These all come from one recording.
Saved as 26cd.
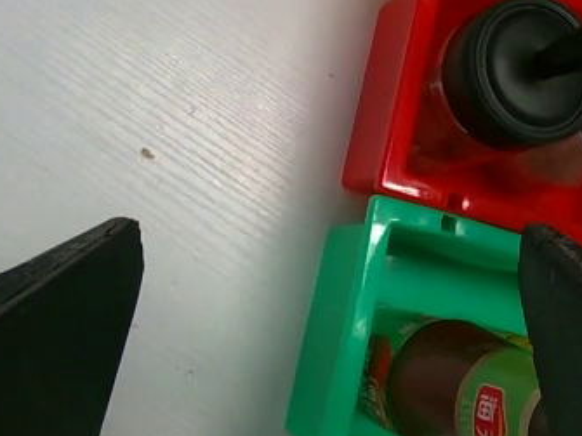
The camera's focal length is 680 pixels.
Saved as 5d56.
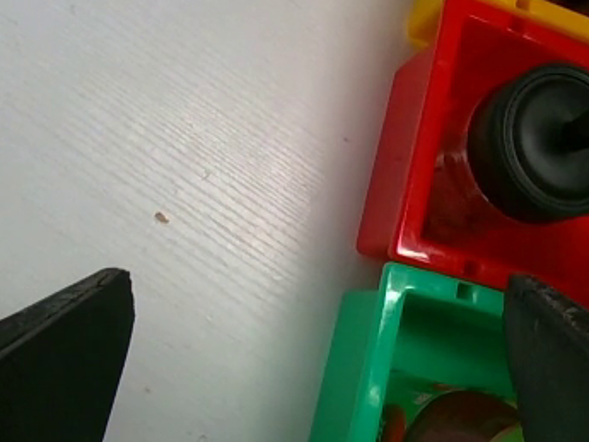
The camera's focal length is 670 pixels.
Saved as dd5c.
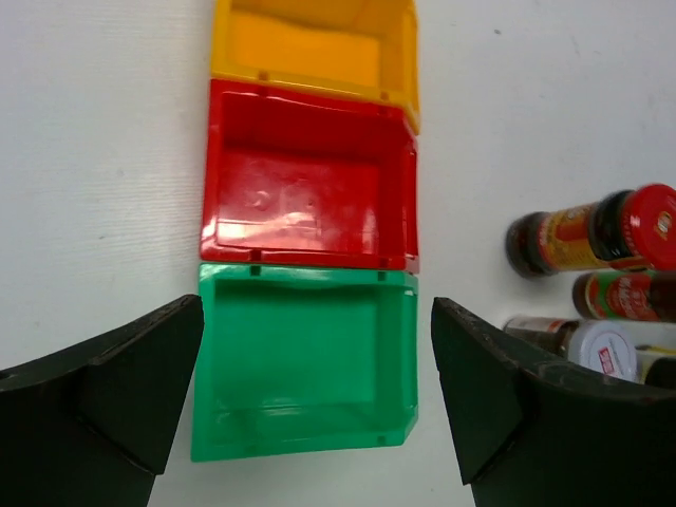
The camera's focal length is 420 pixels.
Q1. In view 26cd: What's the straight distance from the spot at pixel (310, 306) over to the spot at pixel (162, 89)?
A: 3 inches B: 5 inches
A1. B

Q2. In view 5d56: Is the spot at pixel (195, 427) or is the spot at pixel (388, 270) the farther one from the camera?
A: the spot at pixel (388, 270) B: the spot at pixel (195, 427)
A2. B

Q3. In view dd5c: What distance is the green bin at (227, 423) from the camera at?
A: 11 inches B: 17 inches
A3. A

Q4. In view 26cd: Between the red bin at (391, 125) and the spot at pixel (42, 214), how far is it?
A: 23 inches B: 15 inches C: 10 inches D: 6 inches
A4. D

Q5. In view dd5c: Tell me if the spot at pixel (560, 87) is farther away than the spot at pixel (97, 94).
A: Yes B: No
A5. A

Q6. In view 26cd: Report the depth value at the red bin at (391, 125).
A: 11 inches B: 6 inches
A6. A

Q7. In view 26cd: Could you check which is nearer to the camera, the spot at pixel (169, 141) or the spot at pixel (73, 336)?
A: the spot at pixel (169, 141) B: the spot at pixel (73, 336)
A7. B

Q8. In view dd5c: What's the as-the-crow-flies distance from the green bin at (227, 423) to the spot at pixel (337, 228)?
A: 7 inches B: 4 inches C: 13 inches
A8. A

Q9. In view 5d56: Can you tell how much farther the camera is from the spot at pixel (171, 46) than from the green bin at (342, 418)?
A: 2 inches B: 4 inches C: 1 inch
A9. A

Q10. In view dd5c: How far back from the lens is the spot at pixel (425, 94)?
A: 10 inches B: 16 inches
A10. B

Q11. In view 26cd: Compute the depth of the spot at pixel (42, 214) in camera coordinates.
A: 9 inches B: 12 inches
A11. B

